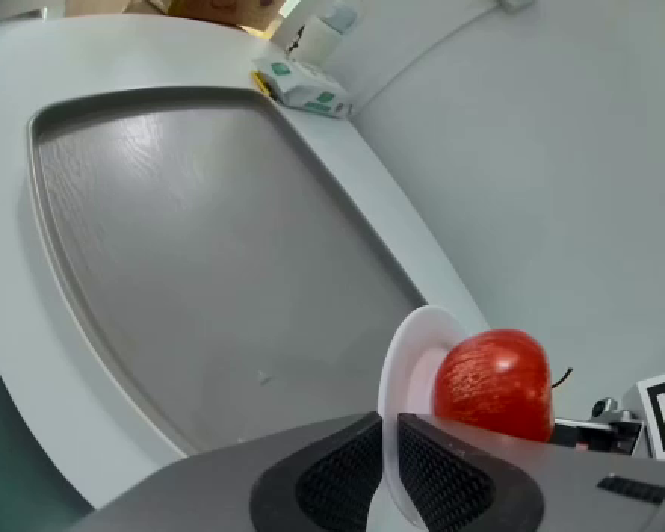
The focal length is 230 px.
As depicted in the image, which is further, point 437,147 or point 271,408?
point 437,147

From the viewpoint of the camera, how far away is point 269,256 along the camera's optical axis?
0.636 ft

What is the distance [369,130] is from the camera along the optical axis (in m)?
0.578

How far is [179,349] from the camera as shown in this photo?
12.0cm

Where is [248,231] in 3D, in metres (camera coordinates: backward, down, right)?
(-0.192, -0.029, -0.069)

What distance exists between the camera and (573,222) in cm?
38.5

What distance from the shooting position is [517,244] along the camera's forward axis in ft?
1.609

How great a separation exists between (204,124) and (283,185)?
103 millimetres

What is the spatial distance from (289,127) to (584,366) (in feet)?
3.644

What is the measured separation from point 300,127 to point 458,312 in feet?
1.437

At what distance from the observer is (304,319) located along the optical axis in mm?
186

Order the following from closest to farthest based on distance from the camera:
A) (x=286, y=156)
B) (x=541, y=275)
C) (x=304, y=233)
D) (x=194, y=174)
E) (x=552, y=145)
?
(x=194, y=174) < (x=304, y=233) < (x=286, y=156) < (x=552, y=145) < (x=541, y=275)

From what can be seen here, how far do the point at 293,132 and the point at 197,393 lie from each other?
0.935 feet

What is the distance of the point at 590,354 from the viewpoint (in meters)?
0.443

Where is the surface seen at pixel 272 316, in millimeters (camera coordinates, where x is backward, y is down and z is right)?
(-170, 37, -46)

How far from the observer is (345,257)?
9.76 inches

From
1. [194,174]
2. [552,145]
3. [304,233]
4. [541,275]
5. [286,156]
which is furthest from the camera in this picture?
[541,275]

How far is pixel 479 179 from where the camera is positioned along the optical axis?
485mm

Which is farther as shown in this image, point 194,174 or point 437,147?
point 437,147

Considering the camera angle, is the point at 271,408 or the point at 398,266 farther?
the point at 398,266

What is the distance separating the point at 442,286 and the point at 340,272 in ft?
0.871

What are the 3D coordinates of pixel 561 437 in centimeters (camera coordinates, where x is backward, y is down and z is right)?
(-7.7, 11.3, 15.1)

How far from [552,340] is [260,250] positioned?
0.891m
